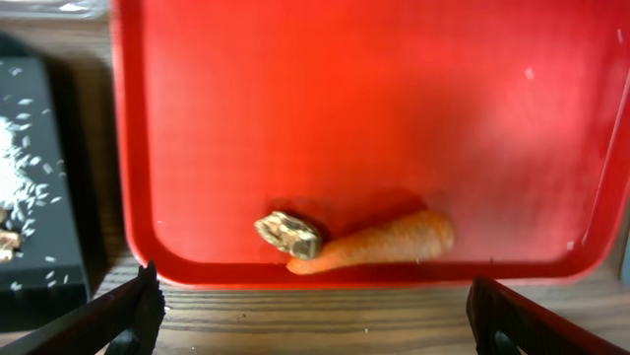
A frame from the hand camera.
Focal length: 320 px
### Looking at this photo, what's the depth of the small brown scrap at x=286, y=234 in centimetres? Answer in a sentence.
In camera coordinates, the small brown scrap at x=286, y=234 has a depth of 23.6 cm.

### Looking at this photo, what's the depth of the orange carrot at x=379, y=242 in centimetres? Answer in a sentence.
In camera coordinates, the orange carrot at x=379, y=242 has a depth of 24.3 cm.

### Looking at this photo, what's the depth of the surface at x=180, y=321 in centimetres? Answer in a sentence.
In camera coordinates, the surface at x=180, y=321 has a depth of 26.4 cm.

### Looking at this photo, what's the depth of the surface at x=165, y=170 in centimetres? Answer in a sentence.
In camera coordinates, the surface at x=165, y=170 has a depth of 23.4 cm.

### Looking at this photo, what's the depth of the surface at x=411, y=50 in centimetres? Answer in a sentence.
In camera coordinates, the surface at x=411, y=50 has a depth of 23.7 cm.

